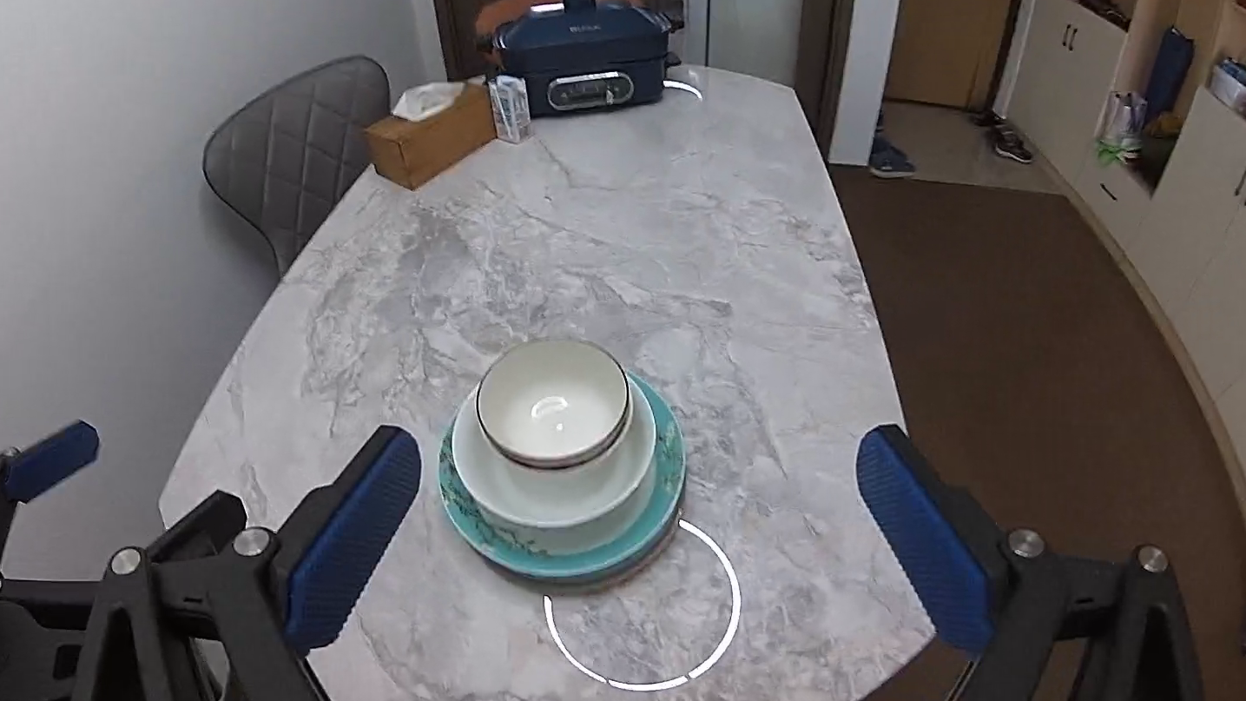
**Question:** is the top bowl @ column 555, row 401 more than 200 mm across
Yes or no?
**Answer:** No

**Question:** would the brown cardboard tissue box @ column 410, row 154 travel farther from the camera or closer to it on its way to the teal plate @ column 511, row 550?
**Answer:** Closer

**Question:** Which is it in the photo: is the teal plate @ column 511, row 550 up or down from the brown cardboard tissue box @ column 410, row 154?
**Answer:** Down

